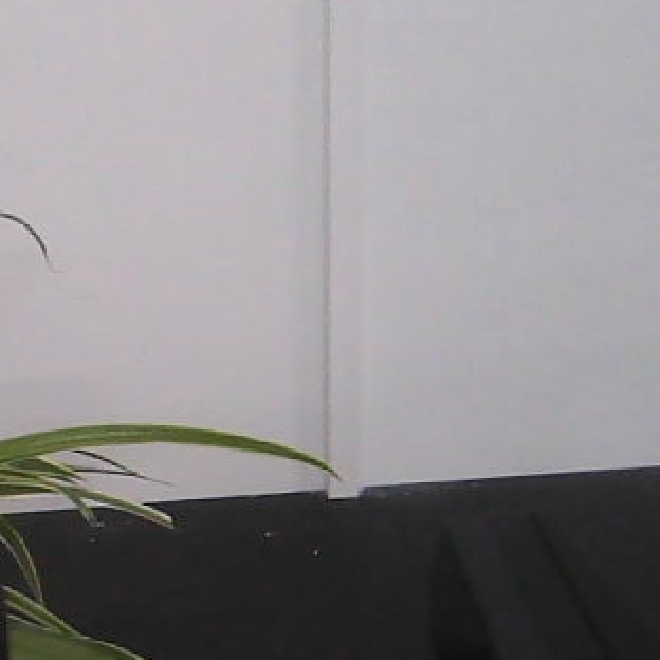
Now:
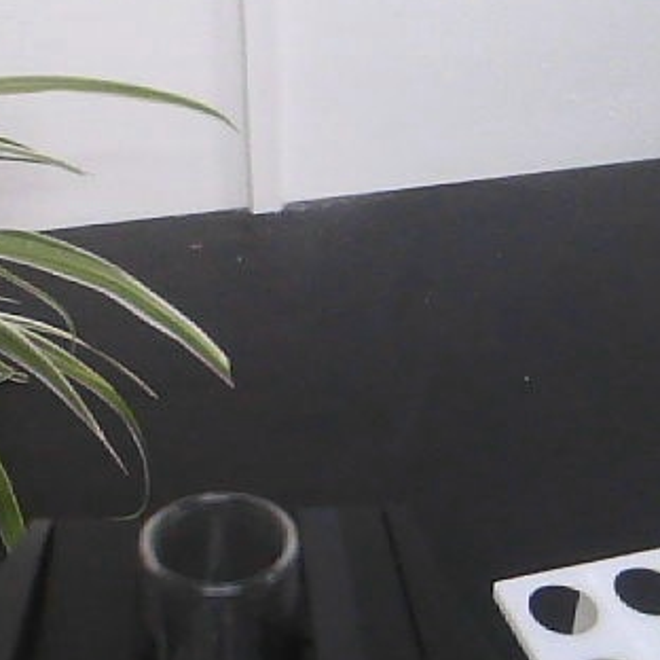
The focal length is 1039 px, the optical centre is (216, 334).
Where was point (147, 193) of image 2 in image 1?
[220, 472]
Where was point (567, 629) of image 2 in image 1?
out of view
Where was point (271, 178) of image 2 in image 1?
[350, 462]
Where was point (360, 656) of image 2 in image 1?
on the gripper
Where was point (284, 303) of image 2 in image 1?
[366, 610]
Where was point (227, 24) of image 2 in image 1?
[311, 311]
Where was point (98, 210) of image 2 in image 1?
[169, 487]
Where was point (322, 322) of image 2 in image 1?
[408, 637]
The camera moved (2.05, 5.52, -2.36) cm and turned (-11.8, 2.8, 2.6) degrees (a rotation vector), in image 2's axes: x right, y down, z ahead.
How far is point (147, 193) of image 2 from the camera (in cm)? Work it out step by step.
Same point in image 1: (220, 472)
Lens distortion: small
Without the rotation = (220, 472) rotated by (11.8, -2.8, -2.6) degrees = (171, 258)
Shift in y = 258 - 193 = 65 px
Pixels from centre = 258 - 334 = -76 px
Depth = (focal length * move down - pixels from centre * move ahead) / shift = (1039 * 5.52 - (-76) * (-2.36)) / 65 = (5735.28 - 179.36) / 65 = 5555.92 / 65 = 85.5 cm
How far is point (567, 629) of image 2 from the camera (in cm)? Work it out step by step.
Same point in image 1: out of view, so can't triangulate
Depth by eye: about 38.0 cm
